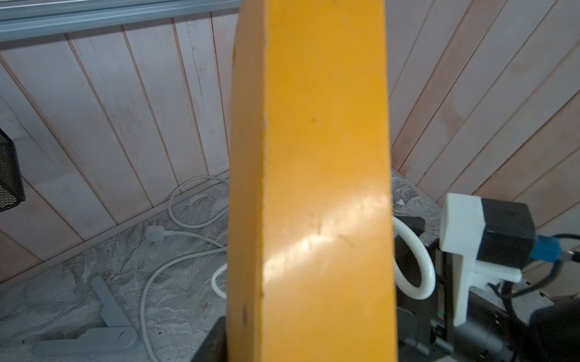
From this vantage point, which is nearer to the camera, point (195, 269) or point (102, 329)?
point (102, 329)

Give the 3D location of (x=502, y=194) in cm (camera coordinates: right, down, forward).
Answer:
(50.2, 2.9, 58.2)

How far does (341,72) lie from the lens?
61 mm

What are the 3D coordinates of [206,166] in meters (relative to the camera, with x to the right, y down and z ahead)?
(-0.206, -0.033, 0.608)

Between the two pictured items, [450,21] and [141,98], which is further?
[450,21]

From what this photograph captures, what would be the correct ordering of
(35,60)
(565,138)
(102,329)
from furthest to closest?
1. (565,138)
2. (102,329)
3. (35,60)

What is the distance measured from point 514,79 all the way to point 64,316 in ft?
3.016

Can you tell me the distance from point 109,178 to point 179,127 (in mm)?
153

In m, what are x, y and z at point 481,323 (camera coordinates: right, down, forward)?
(0.149, 0.104, 0.191)

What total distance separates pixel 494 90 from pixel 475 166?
0.169m

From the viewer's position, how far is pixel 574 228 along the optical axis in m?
0.507

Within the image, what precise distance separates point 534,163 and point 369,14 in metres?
0.667

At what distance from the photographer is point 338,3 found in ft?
0.208

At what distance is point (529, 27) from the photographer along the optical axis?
44.5 centimetres

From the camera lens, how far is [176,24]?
394mm

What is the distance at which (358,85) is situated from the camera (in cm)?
6.2

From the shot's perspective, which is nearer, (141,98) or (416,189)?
(141,98)

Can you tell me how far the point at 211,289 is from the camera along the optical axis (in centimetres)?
46.8

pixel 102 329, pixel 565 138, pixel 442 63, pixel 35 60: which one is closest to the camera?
pixel 35 60

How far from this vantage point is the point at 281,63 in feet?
0.188

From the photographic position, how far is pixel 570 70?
1.411 feet

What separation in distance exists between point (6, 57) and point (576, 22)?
81.2cm

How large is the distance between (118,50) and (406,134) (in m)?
0.672
